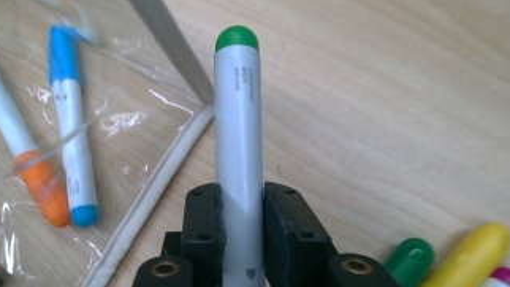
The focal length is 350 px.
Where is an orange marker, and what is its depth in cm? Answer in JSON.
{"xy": [35, 172], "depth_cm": 19.3}
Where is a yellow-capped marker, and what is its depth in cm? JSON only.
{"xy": [453, 283], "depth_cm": 15.1}
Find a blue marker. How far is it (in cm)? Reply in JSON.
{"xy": [64, 64], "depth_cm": 20.7}
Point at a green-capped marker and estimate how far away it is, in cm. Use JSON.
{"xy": [409, 262], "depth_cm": 15.8}
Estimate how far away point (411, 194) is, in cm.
17.6
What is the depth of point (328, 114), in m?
0.192
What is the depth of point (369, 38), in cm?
19.9
